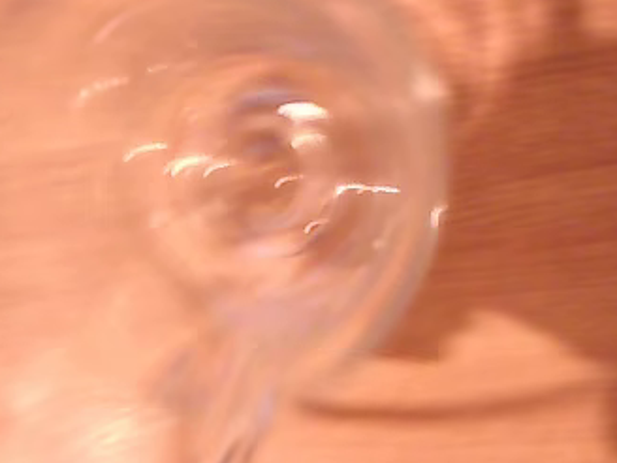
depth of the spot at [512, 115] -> ~219 mm
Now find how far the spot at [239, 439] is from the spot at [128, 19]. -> ~114 mm
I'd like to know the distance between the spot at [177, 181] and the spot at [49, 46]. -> ~49 mm
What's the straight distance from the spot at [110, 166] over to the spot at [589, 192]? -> ~120 mm
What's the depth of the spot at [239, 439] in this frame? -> ~226 mm
